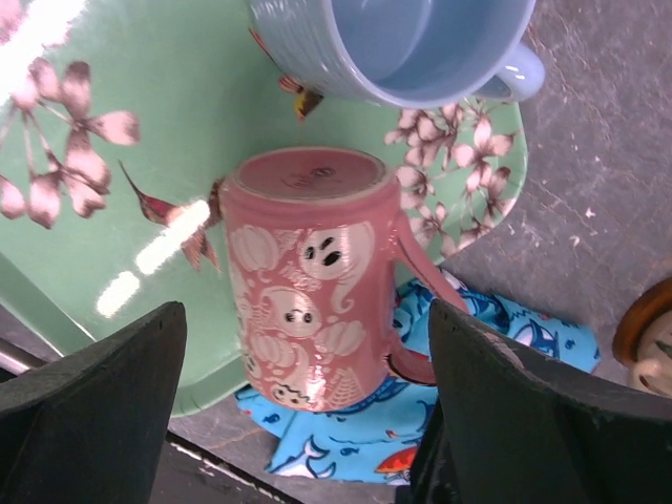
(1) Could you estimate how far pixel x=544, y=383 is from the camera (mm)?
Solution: 81 millimeters.
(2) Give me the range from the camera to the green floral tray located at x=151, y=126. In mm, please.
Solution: 225 millimeters.
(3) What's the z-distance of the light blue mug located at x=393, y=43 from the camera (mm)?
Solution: 250 millimeters.
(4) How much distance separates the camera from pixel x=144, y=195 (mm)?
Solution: 238 millimeters.
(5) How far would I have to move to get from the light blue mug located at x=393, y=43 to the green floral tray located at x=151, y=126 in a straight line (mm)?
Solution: 137 millimeters.
